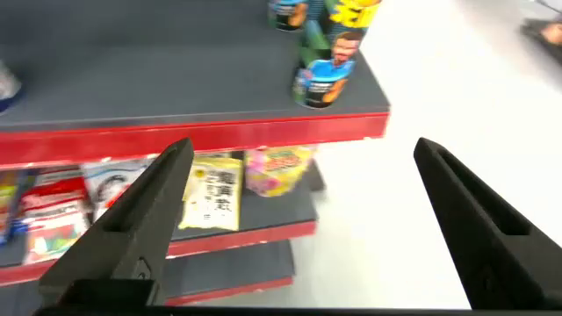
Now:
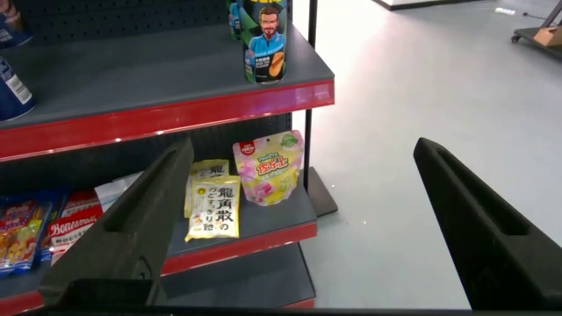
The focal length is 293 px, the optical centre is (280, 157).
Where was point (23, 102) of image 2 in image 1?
[10, 95]
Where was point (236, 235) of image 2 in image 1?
[234, 228]
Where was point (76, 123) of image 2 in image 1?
[82, 134]
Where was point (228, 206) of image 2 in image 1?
[227, 194]
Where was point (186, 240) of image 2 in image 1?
[181, 228]
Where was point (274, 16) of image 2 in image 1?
[353, 42]
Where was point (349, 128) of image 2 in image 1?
hidden
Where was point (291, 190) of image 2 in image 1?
[296, 183]
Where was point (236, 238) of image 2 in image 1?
[234, 230]
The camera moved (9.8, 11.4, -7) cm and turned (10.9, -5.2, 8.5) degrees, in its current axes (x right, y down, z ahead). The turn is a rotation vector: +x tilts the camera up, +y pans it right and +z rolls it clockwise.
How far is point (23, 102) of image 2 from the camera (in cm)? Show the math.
Match in image 1: (10, 95)
Lens distortion: small
Corrected for the turn = (10, 95) rotated by (-10.9, 5.2, -8.5) degrees = (56, 189)
Disparity in y = 189 − 102 = 87 px
Pixels from centre = 189 − 157 = 32 px
Depth = (focal length × move down − pixels from centre × move ahead) / disparity = (293 × 11.4 − 32 × (-7)) / 87 = (3340.2 − (-224)) / 87 = 3564.2 / 87 = 41.0 cm
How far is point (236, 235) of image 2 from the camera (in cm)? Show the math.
Match in image 1: (234, 228)
Lens distortion: small
Corrected for the turn = (234, 228) rotated by (-10.9, 5.2, -8.5) degrees = (275, 294)
Disparity in y = 294 − 235 = 59 px
Pixels from centre = 294 − 157 = 137 px
Depth = (focal length × move down − pixels from centre × move ahead) / disparity = (293 × 11.4 − 137 × (-7)) / 59 = (3340.2 − (-959)) / 59 = 4299.2 / 59 = 72.9 cm
